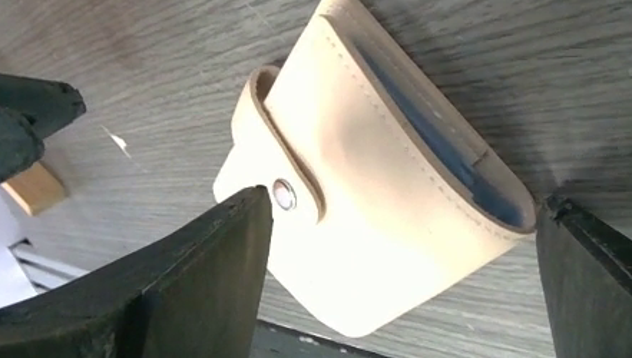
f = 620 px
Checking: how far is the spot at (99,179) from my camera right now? Depth: 14.8 in.
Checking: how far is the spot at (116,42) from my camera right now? Depth: 10.6 in.
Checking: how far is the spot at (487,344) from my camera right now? Depth: 7.5 in.
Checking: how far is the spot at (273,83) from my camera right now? Depth: 7.2 in.
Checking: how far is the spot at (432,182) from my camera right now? Depth: 5.6 in.
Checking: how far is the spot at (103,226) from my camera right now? Depth: 16.6 in.
